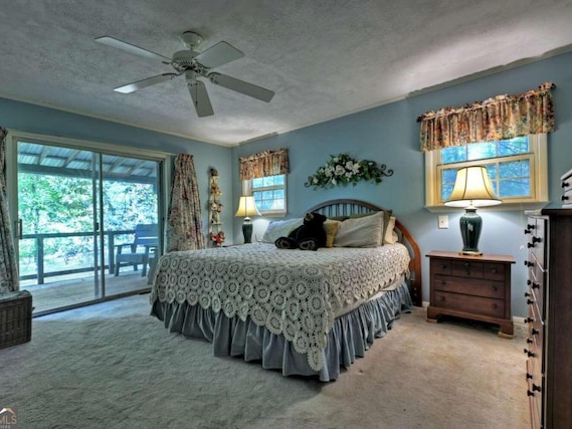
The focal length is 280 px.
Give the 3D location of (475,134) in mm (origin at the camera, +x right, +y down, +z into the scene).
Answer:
(1904, -808, 2944)

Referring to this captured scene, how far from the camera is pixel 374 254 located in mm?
2633

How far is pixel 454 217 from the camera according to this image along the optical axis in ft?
10.4

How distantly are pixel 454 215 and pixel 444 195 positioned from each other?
0.24 m

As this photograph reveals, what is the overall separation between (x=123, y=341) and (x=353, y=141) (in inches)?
138

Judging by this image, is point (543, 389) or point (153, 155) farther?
point (153, 155)

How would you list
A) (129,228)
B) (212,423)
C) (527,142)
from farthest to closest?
(129,228) > (527,142) > (212,423)

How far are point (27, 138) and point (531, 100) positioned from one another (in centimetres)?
529

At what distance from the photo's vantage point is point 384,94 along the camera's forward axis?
3.41m

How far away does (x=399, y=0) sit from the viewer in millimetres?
1881

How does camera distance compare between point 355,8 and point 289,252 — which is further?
point 289,252

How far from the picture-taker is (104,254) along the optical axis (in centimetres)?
394

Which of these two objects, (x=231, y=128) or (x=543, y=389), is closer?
(x=543, y=389)

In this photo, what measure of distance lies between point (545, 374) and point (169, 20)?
2.79 meters

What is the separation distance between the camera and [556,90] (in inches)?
104

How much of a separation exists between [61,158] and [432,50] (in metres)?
4.37

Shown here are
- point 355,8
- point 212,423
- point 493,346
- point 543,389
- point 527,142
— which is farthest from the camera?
point 527,142

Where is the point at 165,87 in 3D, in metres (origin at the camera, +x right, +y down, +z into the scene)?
(-1.30, -1.36, 3.02)

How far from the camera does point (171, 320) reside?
8.70ft

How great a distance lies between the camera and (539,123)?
2.63 metres

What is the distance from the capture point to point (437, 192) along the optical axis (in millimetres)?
3270

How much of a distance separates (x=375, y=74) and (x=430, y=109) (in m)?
0.87

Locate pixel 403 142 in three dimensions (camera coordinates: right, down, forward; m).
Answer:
(1.41, -0.87, 3.50)
